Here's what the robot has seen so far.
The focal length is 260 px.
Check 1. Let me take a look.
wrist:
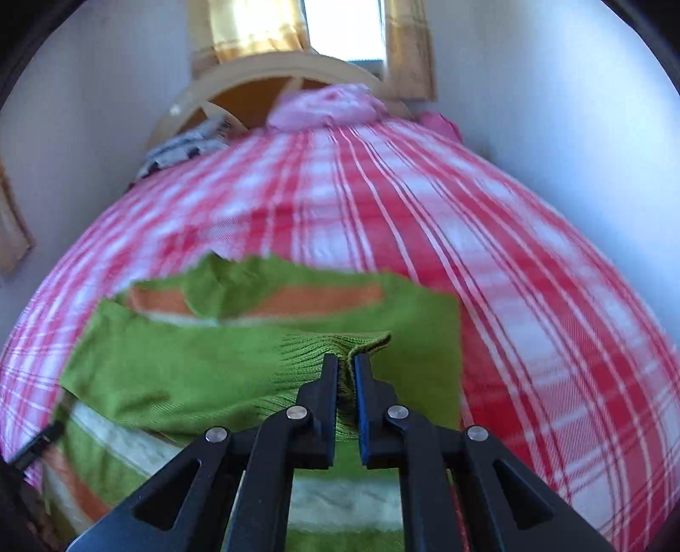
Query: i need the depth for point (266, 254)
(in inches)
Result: 12.6 in.
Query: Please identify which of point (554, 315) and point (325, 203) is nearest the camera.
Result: Point (554, 315).
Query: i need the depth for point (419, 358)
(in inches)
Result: 6.7 in.
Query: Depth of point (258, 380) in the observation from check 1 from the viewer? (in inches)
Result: 6.9 in.
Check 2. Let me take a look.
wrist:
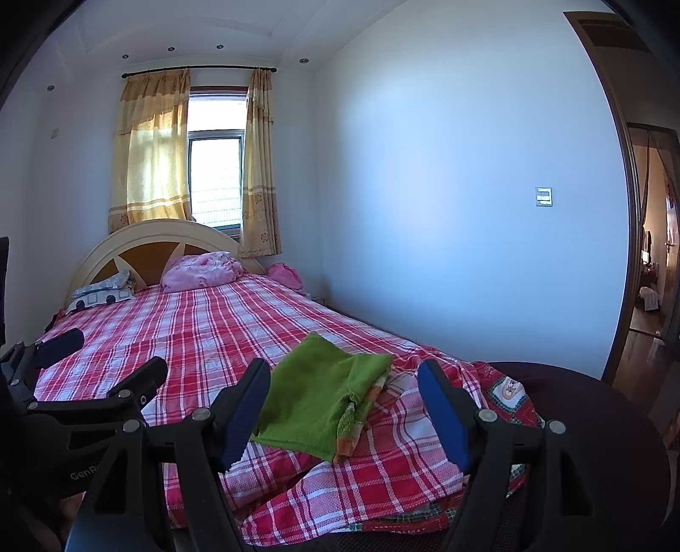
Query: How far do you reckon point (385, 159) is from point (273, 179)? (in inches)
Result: 38.7 in.
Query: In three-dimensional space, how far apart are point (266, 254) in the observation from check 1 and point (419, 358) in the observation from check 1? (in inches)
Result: 9.1 in.
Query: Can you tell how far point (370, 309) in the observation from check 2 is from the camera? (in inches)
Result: 82.9 in.
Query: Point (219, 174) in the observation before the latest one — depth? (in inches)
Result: 26.4 in.
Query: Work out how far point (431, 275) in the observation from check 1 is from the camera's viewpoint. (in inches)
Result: 10.2 in.
